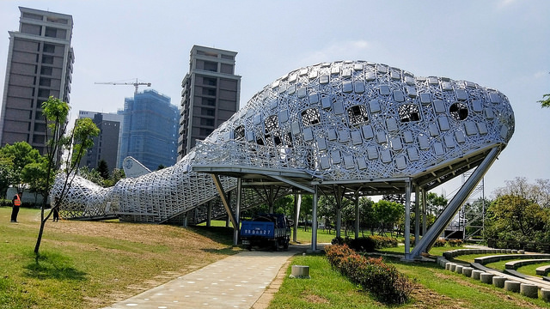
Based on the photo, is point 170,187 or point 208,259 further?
point 170,187

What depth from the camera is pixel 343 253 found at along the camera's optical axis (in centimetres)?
2192

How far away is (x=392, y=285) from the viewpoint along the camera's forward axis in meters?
14.0

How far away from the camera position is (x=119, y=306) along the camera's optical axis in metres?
11.7

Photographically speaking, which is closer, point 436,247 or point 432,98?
point 432,98

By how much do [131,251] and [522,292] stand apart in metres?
19.0

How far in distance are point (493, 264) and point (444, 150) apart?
27.7ft

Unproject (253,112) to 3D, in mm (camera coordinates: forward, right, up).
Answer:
(39312, -1910, 3707)

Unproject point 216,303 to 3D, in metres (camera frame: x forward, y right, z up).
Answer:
(12.73, -1.64, -4.21)

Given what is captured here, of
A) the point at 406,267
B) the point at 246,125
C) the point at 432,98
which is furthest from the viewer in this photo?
the point at 246,125

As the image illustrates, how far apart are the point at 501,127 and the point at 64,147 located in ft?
91.3

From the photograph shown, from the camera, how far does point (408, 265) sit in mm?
27266

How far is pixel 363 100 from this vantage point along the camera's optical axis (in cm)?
3388

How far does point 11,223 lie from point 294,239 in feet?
96.4

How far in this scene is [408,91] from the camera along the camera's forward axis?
109ft

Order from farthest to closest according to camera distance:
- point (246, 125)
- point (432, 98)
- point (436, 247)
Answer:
point (436, 247) > point (246, 125) > point (432, 98)

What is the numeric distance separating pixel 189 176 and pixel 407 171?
20.7m

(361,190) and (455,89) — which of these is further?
(361,190)

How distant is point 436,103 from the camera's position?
32.3m

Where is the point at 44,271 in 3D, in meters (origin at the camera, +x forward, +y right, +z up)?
(14.35, -7.34, -3.73)

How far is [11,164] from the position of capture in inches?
2906

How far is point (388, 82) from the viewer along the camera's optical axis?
3403cm

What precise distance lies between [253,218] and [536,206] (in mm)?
36679
